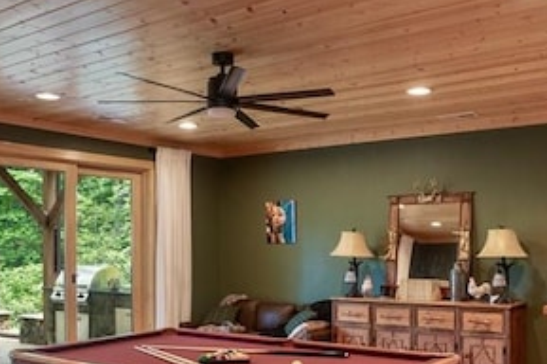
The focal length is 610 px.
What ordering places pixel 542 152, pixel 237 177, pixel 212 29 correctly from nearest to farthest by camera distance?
pixel 212 29, pixel 542 152, pixel 237 177

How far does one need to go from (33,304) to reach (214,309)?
1929 millimetres

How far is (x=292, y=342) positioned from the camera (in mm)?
4002

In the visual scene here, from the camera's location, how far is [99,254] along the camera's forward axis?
662 cm

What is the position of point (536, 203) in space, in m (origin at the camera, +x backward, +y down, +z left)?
(-5.35, 0.20, -2.43)

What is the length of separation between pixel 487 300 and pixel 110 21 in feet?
12.7

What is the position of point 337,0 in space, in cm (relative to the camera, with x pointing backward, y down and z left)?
(-305, -86, -33)

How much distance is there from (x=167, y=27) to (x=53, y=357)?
6.73 feet

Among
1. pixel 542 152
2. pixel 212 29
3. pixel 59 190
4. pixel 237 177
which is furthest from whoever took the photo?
pixel 237 177

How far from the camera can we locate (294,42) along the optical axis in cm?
369

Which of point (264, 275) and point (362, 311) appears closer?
point (362, 311)

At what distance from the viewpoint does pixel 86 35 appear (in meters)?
3.71

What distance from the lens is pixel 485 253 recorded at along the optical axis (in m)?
5.18

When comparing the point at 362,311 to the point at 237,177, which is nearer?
the point at 362,311

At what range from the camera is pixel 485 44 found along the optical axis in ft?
11.8

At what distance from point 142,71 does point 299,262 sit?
129 inches

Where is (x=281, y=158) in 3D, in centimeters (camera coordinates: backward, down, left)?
(-728, -26, -12)

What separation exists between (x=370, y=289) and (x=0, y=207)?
3.54m

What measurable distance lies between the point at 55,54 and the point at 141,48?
57cm

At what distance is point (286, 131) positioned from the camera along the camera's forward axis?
21.5ft

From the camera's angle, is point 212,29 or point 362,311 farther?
point 362,311

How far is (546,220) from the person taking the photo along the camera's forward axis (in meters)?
5.29

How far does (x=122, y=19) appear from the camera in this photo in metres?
3.43
